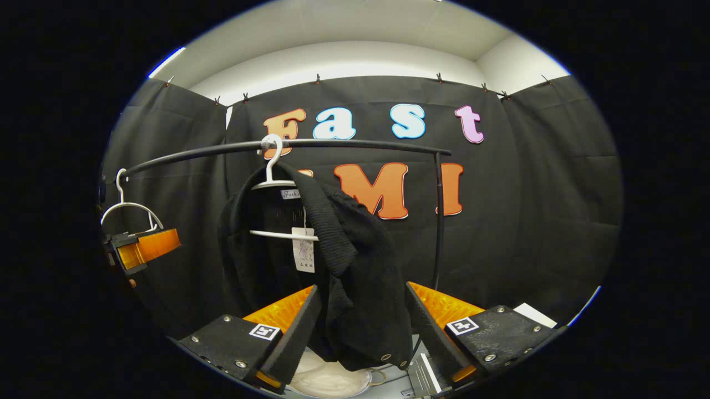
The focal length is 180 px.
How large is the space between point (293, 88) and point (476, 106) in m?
1.261

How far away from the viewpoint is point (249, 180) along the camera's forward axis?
0.293 m

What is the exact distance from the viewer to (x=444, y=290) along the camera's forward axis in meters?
0.927

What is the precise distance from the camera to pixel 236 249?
0.284 meters

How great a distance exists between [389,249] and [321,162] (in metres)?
0.804

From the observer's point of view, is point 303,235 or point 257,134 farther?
point 257,134

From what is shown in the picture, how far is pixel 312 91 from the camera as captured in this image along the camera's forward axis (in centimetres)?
91.3

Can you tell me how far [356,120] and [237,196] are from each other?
2.752ft

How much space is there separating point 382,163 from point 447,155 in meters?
0.463

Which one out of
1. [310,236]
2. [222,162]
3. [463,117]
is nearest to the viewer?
[310,236]

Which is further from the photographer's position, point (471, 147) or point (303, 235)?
point (471, 147)

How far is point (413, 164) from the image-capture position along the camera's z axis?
88.1cm

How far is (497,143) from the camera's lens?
31.76 inches

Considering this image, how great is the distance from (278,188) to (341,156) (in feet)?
2.198

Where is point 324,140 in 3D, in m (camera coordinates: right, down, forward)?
(-0.064, -0.142, 0.326)

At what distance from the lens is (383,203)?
2.942 ft

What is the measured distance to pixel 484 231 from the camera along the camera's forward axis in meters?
0.867

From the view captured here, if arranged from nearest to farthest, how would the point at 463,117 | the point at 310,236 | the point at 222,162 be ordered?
the point at 310,236, the point at 463,117, the point at 222,162

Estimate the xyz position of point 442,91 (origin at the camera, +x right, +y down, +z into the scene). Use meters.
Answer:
(0.561, -0.840, 0.832)

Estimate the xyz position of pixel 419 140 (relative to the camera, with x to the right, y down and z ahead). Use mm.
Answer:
(343, -395, 877)

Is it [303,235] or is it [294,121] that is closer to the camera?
[303,235]

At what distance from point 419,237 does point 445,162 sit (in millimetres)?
491

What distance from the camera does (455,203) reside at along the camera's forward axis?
0.874 m
